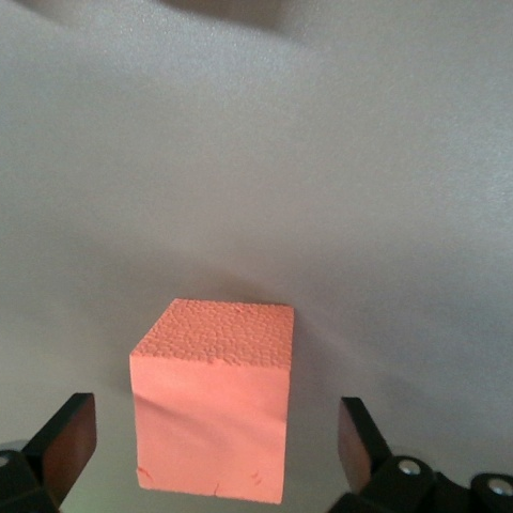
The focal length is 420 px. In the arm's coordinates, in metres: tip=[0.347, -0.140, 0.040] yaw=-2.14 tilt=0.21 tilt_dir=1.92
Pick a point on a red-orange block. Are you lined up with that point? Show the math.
Red-orange block: at (211, 410)
Going straight down, the gripper lands at: (217, 417)
Error right in the image ~ 0.000 m
Error up in the image ~ 0.009 m
Image right, in the arm's axes = (cos(yaw), sin(yaw)) = (cos(-2.14), sin(-2.14)) = (-0.539, -0.842)
Image up, in the arm's axes = (-sin(yaw), cos(yaw)) = (0.842, -0.539)
Move = error right * image right + error up * image up = 0.000 * (-0.539, -0.842) + 0.009 * (0.842, -0.539) = (0.008, -0.005) m
New position = tip + move = (0.347, -0.140) + (0.008, -0.005) = (0.355, -0.145) m
Length of the move = sqrt(0.008**2 + (-0.005)**2) = 0.009 m
Lined up (within 0.02 m)? 0.009 < 0.02, so yes
